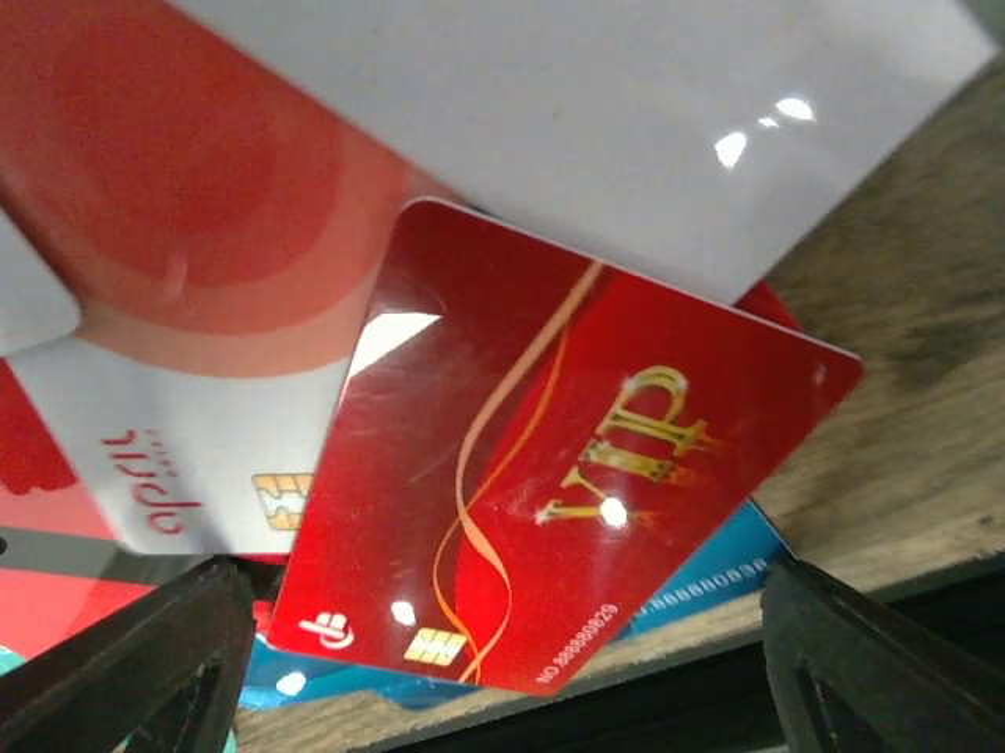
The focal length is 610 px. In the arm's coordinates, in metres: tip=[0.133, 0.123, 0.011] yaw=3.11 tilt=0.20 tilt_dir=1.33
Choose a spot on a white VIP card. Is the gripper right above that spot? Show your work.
White VIP card: at (40, 312)
Where the gripper would land: (509, 596)
Offset right in the image: about -0.051 m
Offset up in the image: about 0.051 m
Image right, in the arm's axes = (cos(yaw), sin(yaw)) = (cos(3.11), sin(3.11)) = (-1.000, 0.032)
Image up, in the arm's axes = (-sin(yaw), cos(yaw)) = (-0.032, -1.000)
Move = offset right * image right + offset up * image up = -0.051 * (-1.000, 0.032) + 0.051 * (-0.032, -1.000) = (0.049, -0.053) m
New position = tip + move = (0.133, 0.123) + (0.049, -0.053) = (0.182, 0.070) m
Distance to move = sqrt(0.049^2 + (-0.053)^2) = 0.072 m
Lined up (within 0.02 m)? 0.072 >= 0.02, so no
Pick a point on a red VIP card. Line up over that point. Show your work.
Red VIP card: at (556, 419)
Where the gripper would land: (509, 596)
Offset right in the image: about 0.006 m
Offset up in the image: about 0.036 m
Image right, in the arm's axes = (cos(yaw), sin(yaw)) = (cos(3.11), sin(3.11)) = (-1.000, 0.032)
Image up, in the arm's axes = (-sin(yaw), cos(yaw)) = (-0.032, -1.000)
Move = offset right * image right + offset up * image up = 0.006 * (-1.000, 0.032) + 0.036 * (-0.032, -1.000) = (-0.007, -0.036) m
New position = tip + move = (0.133, 0.123) + (-0.007, -0.036) = (0.126, 0.087) m
Distance to move = sqrt((-0.007)^2 + (-0.036)^2) = 0.037 m
Lined up already (within 0.02 m)? 0.037 >= 0.02, so no
